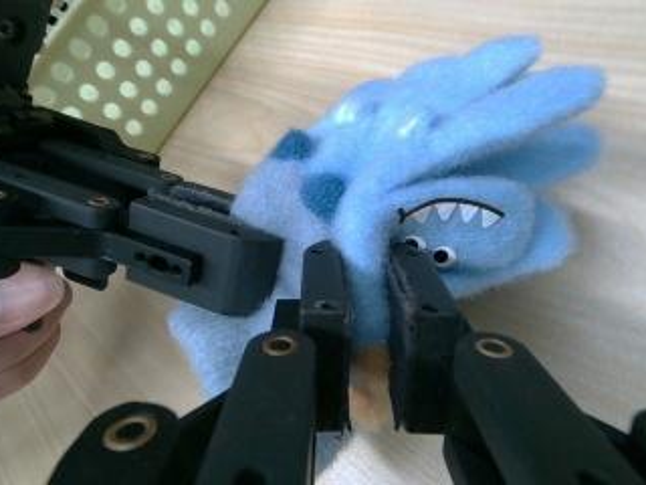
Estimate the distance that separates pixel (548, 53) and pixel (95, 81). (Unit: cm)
It comes to 21.5 cm.

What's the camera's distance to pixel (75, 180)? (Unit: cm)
The depth is 14.6 cm.

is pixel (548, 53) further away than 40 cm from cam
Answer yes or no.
no

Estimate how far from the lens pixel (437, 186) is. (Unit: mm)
I'd estimate 90 mm.

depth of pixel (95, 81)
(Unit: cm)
It's about 22.8 cm away.

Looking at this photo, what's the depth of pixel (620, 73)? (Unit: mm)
It's about 154 mm away.

